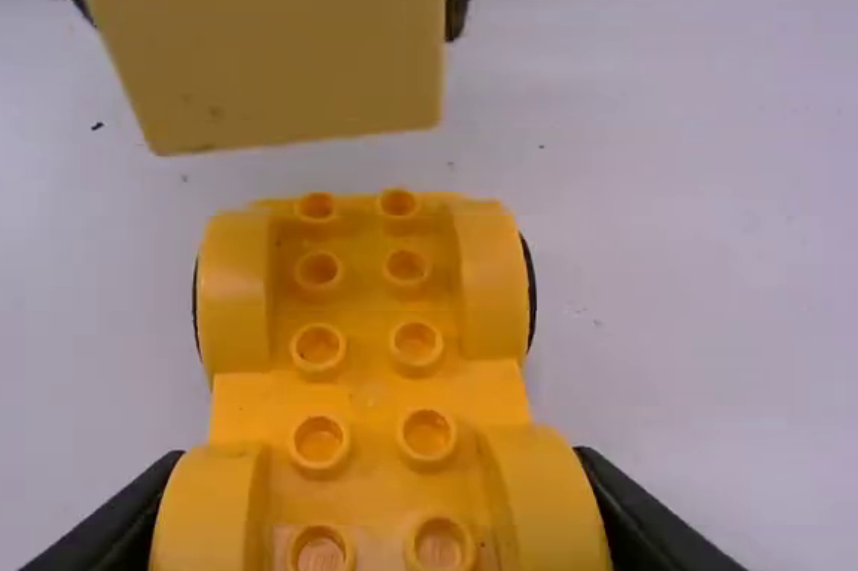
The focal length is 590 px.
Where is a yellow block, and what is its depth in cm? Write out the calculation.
Position in the image: (255, 24)
Opposite edges: (100, 30), (443, 30)
Apparent size = 443 - 100 = 343 px
Physical size ≈ 3.1 cm
Distance = focal length · physical size / apparent size = 590 · 3.1 / 343 = 5.3 cm
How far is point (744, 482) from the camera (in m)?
0.108
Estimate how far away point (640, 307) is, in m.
0.133
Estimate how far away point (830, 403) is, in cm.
11.9
